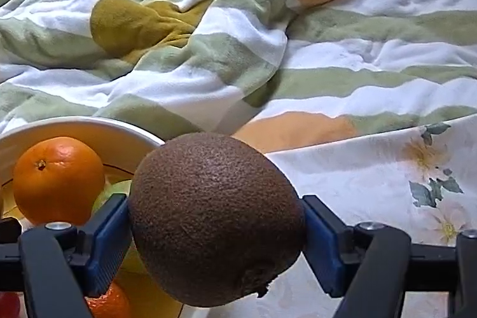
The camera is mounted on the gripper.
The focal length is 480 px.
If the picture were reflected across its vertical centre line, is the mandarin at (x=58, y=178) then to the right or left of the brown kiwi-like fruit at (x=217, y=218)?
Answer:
Right.
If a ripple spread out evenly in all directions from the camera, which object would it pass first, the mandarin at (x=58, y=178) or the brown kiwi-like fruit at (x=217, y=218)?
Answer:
The brown kiwi-like fruit.
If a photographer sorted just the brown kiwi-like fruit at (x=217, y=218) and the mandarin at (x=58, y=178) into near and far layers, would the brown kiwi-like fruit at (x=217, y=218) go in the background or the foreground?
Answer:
The foreground.
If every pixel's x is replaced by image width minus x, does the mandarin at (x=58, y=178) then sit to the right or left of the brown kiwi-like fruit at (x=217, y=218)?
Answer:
Right.
